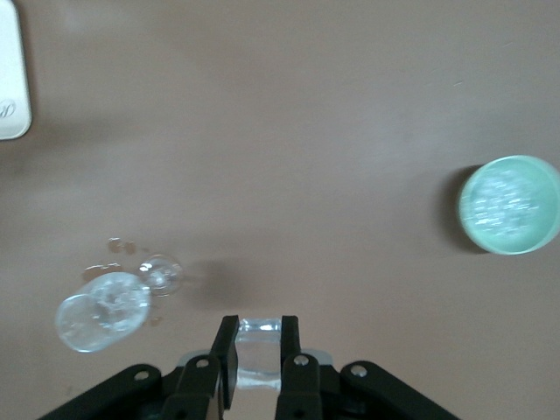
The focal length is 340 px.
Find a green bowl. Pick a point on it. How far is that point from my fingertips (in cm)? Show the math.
Where the fingertips would meet: pixel (259, 334), depth ≈ 16.4 cm
Green bowl: pixel (508, 210), depth ≈ 48.8 cm
Forward = object depth - fingertip depth = 48.8 - 16.4 = 32.4 cm
Right of the fingertips ≈ 34.1 cm
Down from the fingertips ≈ -6.1 cm
Total distance = √(forward² + right² + down²) = √(32.4² + 34.1² + (-6.1)²) = 47.4 cm
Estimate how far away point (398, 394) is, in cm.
9.7
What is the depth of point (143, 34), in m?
0.523
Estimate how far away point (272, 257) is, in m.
0.539
